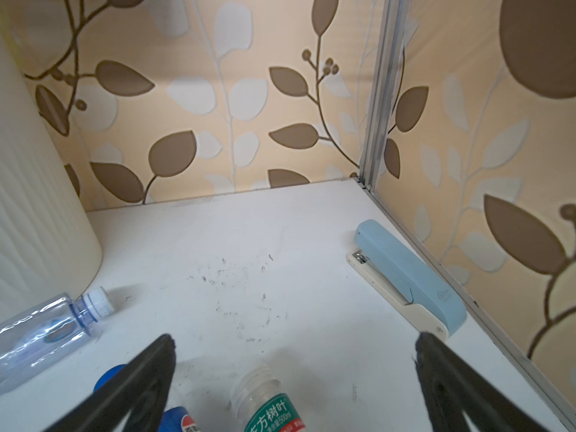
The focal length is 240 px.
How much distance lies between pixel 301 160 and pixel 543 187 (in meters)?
0.393

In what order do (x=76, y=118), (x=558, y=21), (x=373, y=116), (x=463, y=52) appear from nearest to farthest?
(x=558, y=21) → (x=463, y=52) → (x=76, y=118) → (x=373, y=116)

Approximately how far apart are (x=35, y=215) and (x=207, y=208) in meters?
0.247

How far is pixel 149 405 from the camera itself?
0.085m

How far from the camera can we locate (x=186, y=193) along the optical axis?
0.528 metres

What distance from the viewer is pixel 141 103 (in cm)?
43.0

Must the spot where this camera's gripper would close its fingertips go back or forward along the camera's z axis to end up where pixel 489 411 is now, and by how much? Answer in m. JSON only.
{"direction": "back", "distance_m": 0.035}

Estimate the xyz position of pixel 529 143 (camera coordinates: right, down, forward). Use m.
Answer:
(0.276, -0.078, 0.269)

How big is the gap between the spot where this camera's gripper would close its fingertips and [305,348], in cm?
19.6

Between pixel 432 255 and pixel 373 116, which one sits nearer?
pixel 432 255

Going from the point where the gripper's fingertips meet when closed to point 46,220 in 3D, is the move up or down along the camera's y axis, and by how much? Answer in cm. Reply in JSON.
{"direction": "up", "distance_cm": 4.4}

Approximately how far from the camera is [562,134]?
0.239 m

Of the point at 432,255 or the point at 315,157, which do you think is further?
the point at 315,157

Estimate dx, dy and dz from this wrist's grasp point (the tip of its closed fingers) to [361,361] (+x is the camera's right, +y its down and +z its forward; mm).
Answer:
(76, 94, 161)

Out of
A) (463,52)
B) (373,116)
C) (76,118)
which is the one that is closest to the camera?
(463,52)

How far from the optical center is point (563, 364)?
26.4 cm

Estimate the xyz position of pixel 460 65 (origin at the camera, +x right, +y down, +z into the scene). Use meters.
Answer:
(0.248, -0.202, 0.338)

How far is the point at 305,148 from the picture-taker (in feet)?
1.768

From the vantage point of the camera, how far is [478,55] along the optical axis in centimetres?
31.1

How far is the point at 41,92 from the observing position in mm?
395

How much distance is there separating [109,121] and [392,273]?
1.694 feet

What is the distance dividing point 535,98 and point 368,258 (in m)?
0.253

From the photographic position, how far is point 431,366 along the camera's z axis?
0.084 metres

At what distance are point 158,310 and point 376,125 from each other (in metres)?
0.508

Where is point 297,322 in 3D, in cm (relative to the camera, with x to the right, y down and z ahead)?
(1.2, 12.0, 29.4)

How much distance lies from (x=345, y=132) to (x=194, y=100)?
1.041 ft
